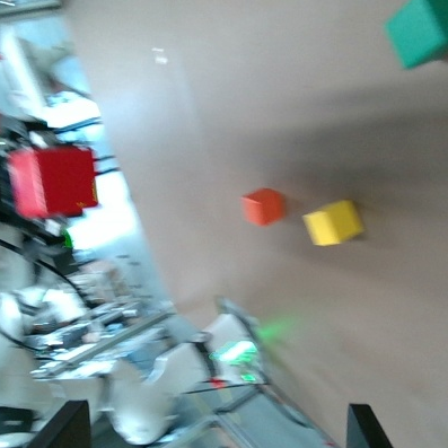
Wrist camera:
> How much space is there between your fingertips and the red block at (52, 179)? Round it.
It measures 0.20 m.
